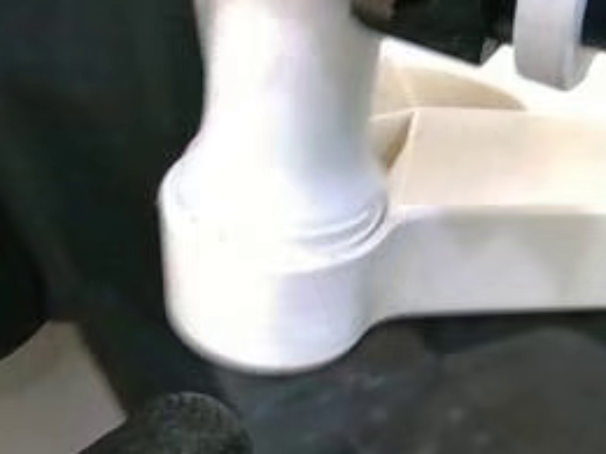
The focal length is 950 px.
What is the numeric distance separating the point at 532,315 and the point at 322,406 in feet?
0.26

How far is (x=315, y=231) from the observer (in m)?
0.24

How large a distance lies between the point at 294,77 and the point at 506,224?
0.262 feet

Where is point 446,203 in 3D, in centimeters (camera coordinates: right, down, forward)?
(3.9, -0.6, 25.5)

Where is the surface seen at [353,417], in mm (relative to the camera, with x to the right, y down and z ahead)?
(13, 49, 240)

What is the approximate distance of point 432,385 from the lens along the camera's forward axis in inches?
9.96

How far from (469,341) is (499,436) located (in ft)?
0.12

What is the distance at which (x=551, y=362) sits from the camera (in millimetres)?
265

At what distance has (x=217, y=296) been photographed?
24.6 cm

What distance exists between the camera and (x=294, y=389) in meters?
0.25

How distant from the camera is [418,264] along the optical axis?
10.26 inches

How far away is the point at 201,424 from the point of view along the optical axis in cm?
9.1

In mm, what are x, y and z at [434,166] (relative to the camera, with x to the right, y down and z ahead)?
(37, -17, 266)

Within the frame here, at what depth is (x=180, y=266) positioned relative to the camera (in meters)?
0.25

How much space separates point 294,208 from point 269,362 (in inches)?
1.71

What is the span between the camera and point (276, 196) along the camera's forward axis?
235 mm
